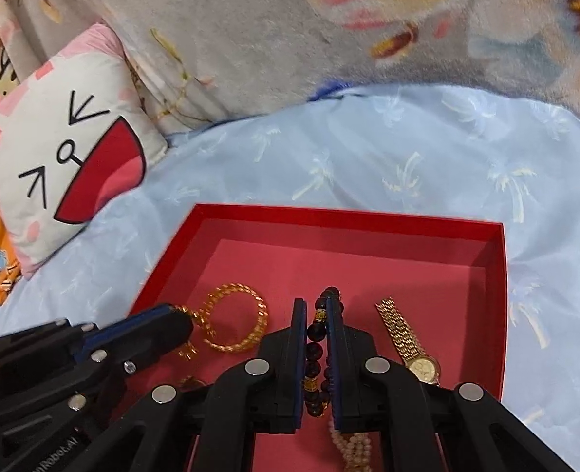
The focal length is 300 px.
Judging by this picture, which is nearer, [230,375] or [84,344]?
[230,375]

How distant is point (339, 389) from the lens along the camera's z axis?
0.244 ft

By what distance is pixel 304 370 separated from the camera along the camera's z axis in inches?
3.22

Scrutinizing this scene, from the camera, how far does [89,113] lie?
0.368 m

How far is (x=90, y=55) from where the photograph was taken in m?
0.367

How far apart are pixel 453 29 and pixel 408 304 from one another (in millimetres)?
223

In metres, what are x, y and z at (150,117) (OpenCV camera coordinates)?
(-0.266, -0.219, 0.492)

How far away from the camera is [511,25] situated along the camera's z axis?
14.1 cm

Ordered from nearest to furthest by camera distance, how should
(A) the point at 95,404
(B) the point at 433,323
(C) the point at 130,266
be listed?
(A) the point at 95,404
(B) the point at 433,323
(C) the point at 130,266

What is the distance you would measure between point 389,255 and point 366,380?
14.8 centimetres

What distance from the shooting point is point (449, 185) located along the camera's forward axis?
0.672 feet

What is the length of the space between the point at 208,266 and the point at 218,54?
0.832ft

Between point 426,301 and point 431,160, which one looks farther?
point 431,160

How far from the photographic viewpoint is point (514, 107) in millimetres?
189

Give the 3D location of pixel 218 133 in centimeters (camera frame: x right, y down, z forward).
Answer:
(-10.1, -14.2, 39.6)

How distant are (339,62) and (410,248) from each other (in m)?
0.204

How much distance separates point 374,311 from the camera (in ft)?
0.640

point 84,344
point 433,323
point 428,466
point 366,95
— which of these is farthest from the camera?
point 366,95

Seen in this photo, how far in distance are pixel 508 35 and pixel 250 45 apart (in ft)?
0.865

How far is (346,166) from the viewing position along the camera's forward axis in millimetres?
263

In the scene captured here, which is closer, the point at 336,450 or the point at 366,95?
the point at 336,450

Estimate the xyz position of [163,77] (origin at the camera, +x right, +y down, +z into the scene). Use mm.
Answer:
(-204, -246, 398)

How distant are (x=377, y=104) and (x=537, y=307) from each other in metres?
0.228
